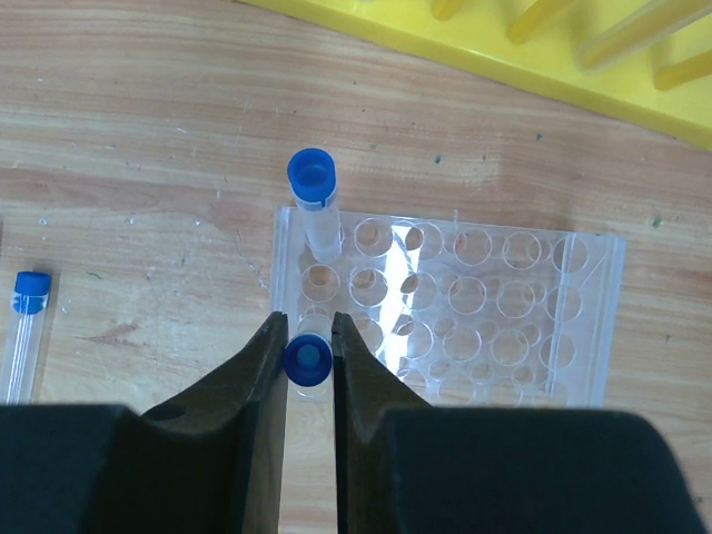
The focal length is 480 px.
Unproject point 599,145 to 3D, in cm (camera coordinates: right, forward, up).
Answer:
(10.7, 21.6, 5.4)

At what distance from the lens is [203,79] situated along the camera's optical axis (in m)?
0.202

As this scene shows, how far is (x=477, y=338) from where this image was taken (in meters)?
0.219

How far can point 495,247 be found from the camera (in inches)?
8.50

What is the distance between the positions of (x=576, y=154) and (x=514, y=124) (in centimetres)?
3.1

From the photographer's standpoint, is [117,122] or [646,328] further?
[646,328]

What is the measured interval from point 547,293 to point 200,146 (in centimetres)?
16.7

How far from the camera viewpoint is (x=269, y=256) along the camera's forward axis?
0.695 ft

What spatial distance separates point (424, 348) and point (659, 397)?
0.114 meters

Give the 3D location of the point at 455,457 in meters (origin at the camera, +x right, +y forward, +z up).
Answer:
(0.007, 0.032, -0.013)

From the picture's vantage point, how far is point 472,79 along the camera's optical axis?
8.25 inches

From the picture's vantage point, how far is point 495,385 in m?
0.223

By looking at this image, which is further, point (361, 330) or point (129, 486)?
point (361, 330)

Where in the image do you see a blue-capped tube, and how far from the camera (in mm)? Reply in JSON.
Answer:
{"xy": [307, 359], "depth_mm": 117}

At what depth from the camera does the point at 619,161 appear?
21.7 cm

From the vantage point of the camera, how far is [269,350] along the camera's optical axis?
0.353ft

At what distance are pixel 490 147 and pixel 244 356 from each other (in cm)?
15.5

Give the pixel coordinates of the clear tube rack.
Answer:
(487, 306)

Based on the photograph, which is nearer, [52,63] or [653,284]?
[52,63]
